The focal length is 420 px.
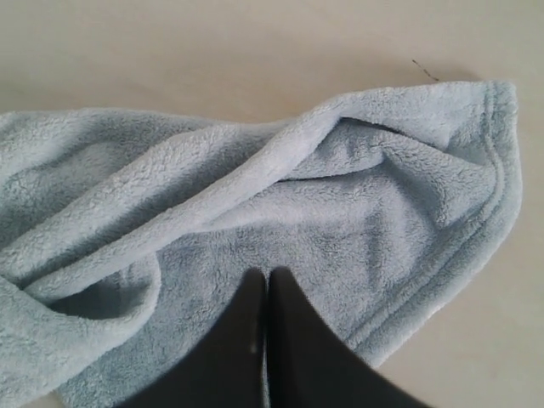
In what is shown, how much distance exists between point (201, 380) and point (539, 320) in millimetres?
260

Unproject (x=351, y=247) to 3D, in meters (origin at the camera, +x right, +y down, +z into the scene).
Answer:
(0.050, 0.038, 0.262)

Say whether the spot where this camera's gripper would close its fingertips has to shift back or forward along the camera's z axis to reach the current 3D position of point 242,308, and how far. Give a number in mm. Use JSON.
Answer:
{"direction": "back", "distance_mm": 29}

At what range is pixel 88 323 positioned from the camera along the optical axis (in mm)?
210

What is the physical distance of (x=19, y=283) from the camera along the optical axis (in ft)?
0.690

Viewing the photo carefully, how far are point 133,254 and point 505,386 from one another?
22.4cm

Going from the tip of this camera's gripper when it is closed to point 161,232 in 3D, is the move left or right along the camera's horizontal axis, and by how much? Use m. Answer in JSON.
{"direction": "left", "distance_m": 0.055}

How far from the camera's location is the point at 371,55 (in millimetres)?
302

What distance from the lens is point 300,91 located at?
11.74 inches

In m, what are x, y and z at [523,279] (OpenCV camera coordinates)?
(0.155, 0.057, 0.260)

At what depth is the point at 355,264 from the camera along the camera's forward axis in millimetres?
260

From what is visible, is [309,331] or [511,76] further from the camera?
[511,76]

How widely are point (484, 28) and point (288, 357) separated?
1.009 ft

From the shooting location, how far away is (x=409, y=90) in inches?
9.55

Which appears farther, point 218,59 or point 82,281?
point 218,59

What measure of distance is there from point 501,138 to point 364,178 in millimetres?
90

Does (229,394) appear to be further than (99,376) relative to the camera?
No

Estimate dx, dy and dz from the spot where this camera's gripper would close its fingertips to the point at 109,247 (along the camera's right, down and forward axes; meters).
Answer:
(-0.081, -0.001, 0.091)

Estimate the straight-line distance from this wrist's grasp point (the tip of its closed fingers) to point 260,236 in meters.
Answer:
0.146

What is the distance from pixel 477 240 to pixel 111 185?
0.211 meters

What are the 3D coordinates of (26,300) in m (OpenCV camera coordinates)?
(-0.116, 0.054, 0.202)

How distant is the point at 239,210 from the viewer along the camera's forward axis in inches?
9.85

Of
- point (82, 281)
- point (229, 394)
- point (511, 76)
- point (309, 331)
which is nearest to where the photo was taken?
point (229, 394)

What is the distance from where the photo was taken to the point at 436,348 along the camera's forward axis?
0.829ft

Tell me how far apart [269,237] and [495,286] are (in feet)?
0.465

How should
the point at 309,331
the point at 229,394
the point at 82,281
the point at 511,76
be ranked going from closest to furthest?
1. the point at 229,394
2. the point at 309,331
3. the point at 82,281
4. the point at 511,76

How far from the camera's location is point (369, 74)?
0.298 meters
